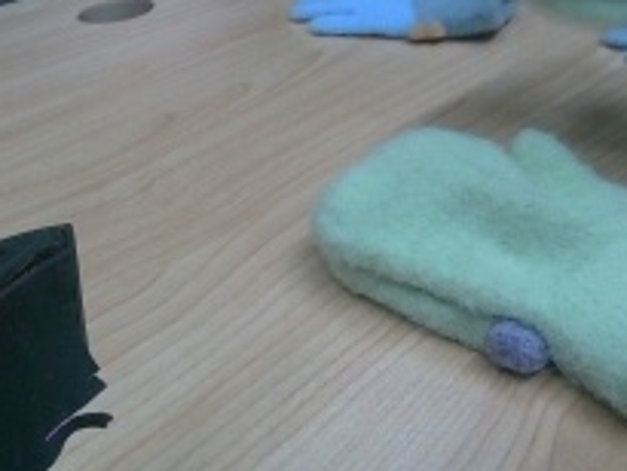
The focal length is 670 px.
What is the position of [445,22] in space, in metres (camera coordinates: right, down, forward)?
(0.069, -0.111, 0.343)

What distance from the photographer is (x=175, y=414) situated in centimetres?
16.5

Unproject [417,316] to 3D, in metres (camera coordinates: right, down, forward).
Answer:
(0.028, 0.022, 0.180)

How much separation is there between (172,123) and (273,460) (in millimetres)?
185

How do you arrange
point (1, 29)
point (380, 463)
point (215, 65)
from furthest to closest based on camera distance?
point (1, 29)
point (215, 65)
point (380, 463)

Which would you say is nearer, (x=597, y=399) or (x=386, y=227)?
(x=597, y=399)

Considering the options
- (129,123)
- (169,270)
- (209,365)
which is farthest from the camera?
(129,123)

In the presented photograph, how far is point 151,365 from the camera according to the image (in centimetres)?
17.9

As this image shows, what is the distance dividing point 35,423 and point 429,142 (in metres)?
0.152

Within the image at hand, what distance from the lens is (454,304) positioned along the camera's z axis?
0.565 ft

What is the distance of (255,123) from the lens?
28.9cm

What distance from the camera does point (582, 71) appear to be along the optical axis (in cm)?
30.6

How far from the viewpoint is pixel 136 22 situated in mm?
417

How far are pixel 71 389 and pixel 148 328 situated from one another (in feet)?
0.346

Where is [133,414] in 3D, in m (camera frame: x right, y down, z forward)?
(-0.045, 0.044, 0.166)

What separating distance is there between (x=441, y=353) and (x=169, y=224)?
0.108 m

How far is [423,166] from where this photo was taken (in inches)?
7.79

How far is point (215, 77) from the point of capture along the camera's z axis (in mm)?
335

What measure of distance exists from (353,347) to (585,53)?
8.88 inches

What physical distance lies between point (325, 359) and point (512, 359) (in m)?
0.048

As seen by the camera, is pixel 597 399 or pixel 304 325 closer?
pixel 597 399

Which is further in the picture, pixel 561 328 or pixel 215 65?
pixel 215 65

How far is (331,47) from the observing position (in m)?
0.355
